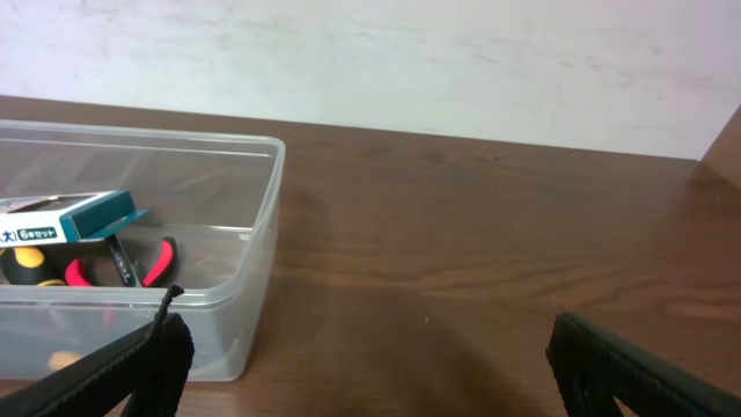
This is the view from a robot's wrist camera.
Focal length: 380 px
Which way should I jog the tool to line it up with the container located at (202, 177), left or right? left
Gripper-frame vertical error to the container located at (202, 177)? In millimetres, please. 48mm down
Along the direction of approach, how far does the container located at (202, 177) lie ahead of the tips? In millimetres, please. 253mm
